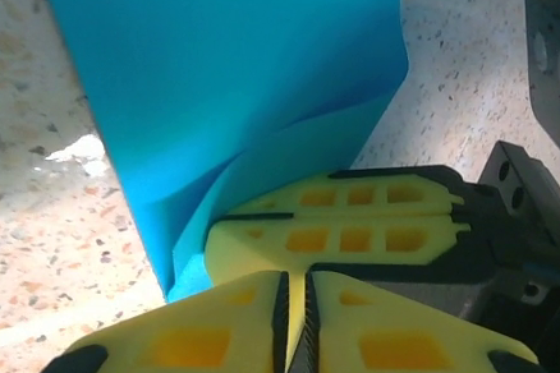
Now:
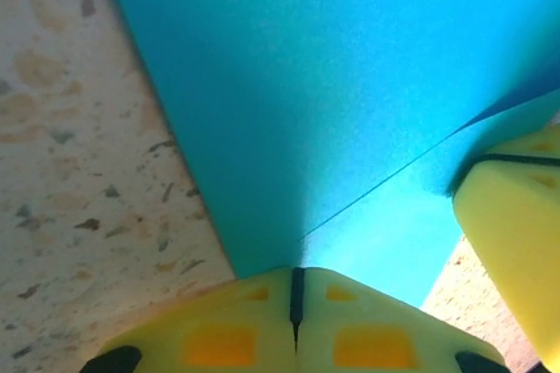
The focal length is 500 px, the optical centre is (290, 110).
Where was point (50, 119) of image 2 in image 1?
[14, 75]
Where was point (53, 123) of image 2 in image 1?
[15, 77]
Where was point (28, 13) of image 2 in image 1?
[3, 10]
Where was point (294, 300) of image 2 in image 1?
on the gripper
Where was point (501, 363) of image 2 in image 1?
on the gripper
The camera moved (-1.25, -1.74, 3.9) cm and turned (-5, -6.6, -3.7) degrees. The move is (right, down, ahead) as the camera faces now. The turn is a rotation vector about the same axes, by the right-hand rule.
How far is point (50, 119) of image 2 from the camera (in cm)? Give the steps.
Match in image 1: (14, 75)
Lens distortion: small
Without the rotation = (14, 75) rotated by (5, 6.6, 3.7) degrees = (86, 19)
Shift in y = 19 - 119 = -100 px
Pixels from centre = 19 - 110 = -91 px
Depth = (focal length * move down - pixels from centre * move ahead) / shift = (500 * (-1.74) - (-91) * 3.9) / (-100) = (-870 - (-354.9)) / (-100) = -515.1 / (-100) = 5.2 cm
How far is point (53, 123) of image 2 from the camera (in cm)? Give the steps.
Match in image 1: (15, 77)
Lens distortion: small
Without the rotation = (15, 77) rotated by (5, 6.6, 3.7) degrees = (87, 21)
Shift in y = 21 - 123 = -102 px
Pixels from centre = 21 - 110 = -89 px
Depth = (focal length * move down - pixels from centre * move ahead) / shift = (500 * (-1.74) - (-89) * 3.9) / (-102) = (-870 - (-347.1)) / (-102) = -522.9 / (-102) = 5.1 cm
